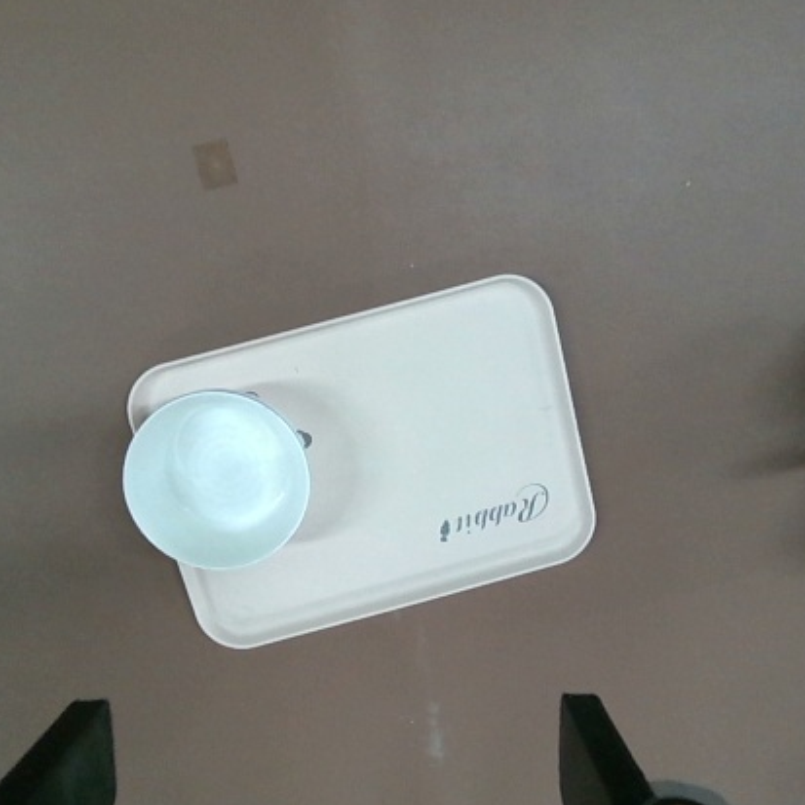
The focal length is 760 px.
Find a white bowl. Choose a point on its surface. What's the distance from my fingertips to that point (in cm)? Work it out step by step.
Where the fingertips would meet: pixel (340, 711), depth: about 16.4 cm
White bowl: pixel (215, 470), depth: about 52.9 cm
Forward = object depth - fingertip depth = 52.9 - 16.4 = 36.5 cm
Right of the fingertips: about -11.1 cm
Down from the fingertips: about -3.1 cm
Straight-line distance = sqrt(forward^2 + right^2 + down^2) = sqrt(36.5^2 + (-11.1)^2 + (-3.1)^2) = 38.3 cm
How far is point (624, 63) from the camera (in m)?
0.511
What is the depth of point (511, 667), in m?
0.595
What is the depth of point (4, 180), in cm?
49.7
